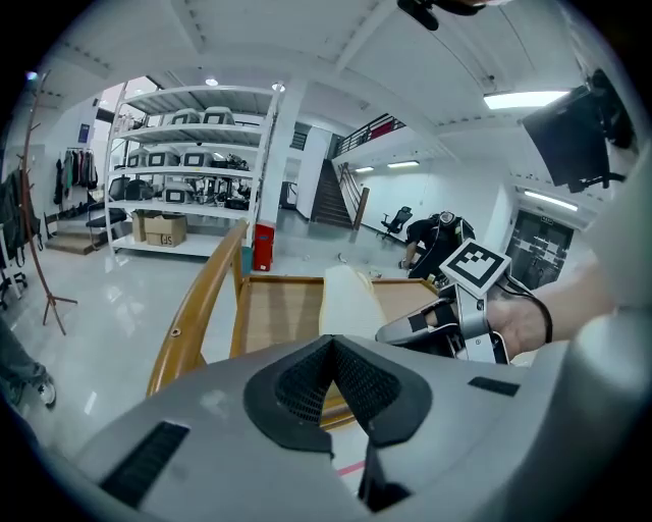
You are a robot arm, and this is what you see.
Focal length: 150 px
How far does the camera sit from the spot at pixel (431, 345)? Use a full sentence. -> The spot at pixel (431, 345) sits 0.16 m from the camera.
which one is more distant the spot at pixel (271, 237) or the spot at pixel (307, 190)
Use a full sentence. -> Looking at the spot at pixel (271, 237) and the spot at pixel (307, 190), the one further back is the spot at pixel (307, 190).
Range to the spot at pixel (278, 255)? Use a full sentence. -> The distance between the lens and the spot at pixel (278, 255) is 2.13 m.
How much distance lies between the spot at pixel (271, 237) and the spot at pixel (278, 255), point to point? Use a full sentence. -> The distance separating the spot at pixel (271, 237) and the spot at pixel (278, 255) is roughly 0.63 m.
